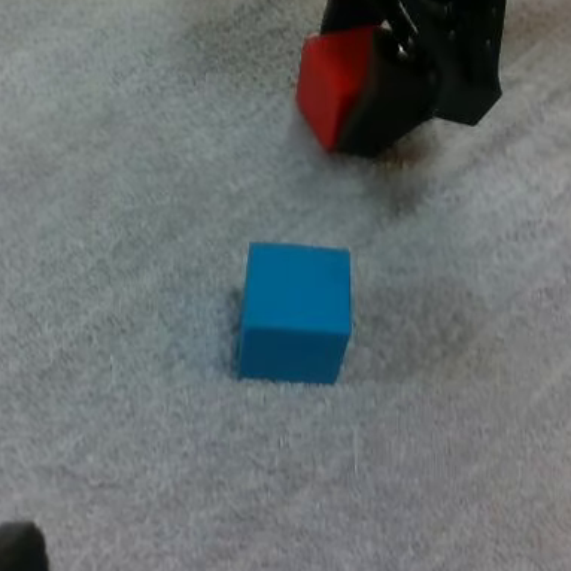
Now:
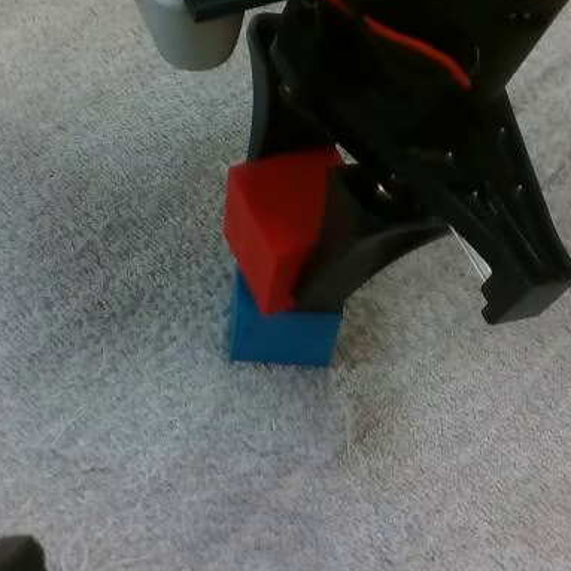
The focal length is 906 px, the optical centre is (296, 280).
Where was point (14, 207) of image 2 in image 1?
[25, 226]
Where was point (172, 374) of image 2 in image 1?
[180, 391]
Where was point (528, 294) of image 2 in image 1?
moved
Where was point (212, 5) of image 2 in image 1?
moved
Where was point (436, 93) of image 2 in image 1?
moved
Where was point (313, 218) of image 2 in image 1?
moved
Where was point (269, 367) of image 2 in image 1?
[277, 384]
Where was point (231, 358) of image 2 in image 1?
[240, 375]
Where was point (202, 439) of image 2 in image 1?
[210, 455]
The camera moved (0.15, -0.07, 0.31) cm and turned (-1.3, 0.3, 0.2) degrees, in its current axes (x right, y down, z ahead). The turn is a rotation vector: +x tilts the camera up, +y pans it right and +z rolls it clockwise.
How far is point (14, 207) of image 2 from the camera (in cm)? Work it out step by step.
Match in image 1: (25, 226)
Lens distortion: small
With the camera's turn undone = (25, 226) rotated by (1.3, -0.3, -0.2) degrees = (19, 206)
Shift in x = 19 - 14 = 5 px, too small to triangulate
Depth ≈ 36.8 cm
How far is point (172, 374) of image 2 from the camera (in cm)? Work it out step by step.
Match in image 1: (180, 391)
Lens distortion: small
With the camera's turn undone = (180, 391) rotated by (1.3, -0.3, -0.2) degrees = (176, 371)
Shift in x = 176 - 172 = 4 px, too small to triangulate
Depth ≈ 33.3 cm
